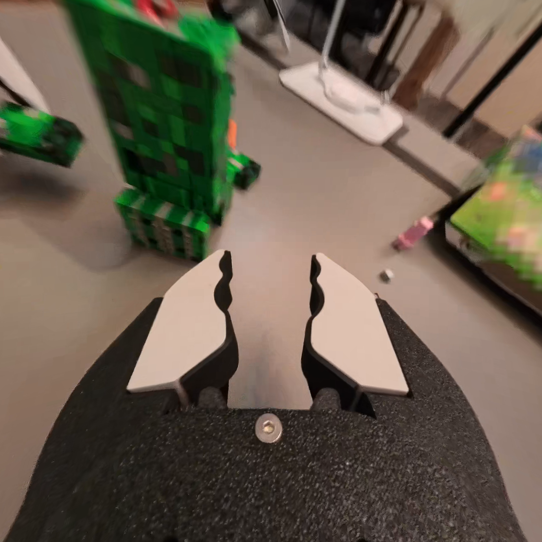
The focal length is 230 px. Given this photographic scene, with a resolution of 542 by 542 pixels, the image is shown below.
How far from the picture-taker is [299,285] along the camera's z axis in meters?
0.222

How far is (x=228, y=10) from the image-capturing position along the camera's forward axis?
0.455 metres

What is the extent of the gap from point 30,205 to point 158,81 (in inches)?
7.03

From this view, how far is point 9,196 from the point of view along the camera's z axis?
0.194 m

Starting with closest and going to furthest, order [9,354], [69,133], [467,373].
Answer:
1. [9,354]
2. [69,133]
3. [467,373]

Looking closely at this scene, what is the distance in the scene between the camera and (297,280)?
0.225 metres

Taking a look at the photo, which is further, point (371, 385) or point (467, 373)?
point (467, 373)

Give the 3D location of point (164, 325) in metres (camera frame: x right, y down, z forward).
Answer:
(-0.037, 0.019, 0.079)

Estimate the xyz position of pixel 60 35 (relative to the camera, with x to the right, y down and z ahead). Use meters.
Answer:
(-0.298, -0.334, 0.322)

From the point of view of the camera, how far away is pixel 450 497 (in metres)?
0.041

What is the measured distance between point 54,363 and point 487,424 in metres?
0.343

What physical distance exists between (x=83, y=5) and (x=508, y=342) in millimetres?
418

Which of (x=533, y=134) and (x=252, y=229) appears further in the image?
(x=533, y=134)

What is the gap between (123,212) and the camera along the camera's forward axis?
0.557 ft

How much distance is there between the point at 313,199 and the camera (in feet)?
0.942

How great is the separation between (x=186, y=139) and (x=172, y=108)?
0.016m

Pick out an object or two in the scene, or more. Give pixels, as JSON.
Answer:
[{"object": "green box", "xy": [504, 216]}]

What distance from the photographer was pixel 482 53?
7.893 ft
